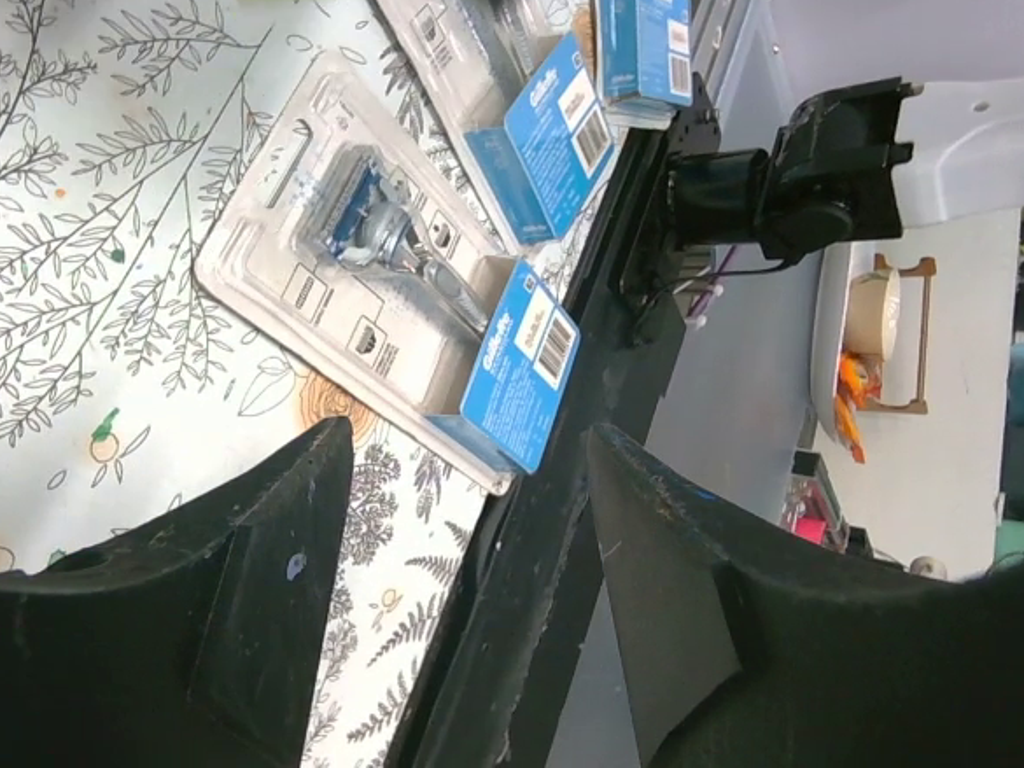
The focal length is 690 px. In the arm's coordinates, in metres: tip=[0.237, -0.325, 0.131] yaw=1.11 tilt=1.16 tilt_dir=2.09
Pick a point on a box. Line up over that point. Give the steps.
Box: pixel (545, 156)
Where the gripper would land: (198, 406)
Gap right in the image ~ 0.159 m
Gap up in the image ~ 0.109 m
Image right, in the arm's axes = (cos(yaw), sin(yaw)) = (cos(1.11), sin(1.11)) = (0.445, 0.896)
Image up, in the arm's axes = (-sin(yaw), cos(yaw)) = (-0.896, 0.445)
Move = gap right * image right + gap up * image up = 0.159 * (0.445, 0.896) + 0.109 * (-0.896, 0.445) = (-0.027, 0.191) m
Goal = tip + move = (0.237, -0.325) + (-0.027, 0.191) = (0.210, -0.134) m
Length of the move = sqrt((-0.027)**2 + 0.191**2) = 0.193 m
Lined up before moving (within 0.02 m)? 0.193 >= 0.02, so no
